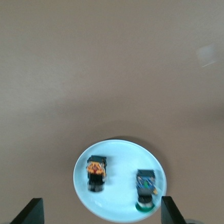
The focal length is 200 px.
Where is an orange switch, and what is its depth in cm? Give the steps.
Location: (96, 174)
Endpoints: (96, 155), (96, 192)
Apparent size = 192 - 155 = 37 px
Actual size ≈ 7.2 cm
Depth = focal length * actual size / apparent size = 200 * 7.2 / 37 = 38.9 cm
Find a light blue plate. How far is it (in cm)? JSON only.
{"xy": [119, 177], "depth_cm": 41.7}
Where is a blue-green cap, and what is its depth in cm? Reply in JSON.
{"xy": [146, 187], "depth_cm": 38.3}
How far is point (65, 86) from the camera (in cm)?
38.5
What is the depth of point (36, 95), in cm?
40.0
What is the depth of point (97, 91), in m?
0.378
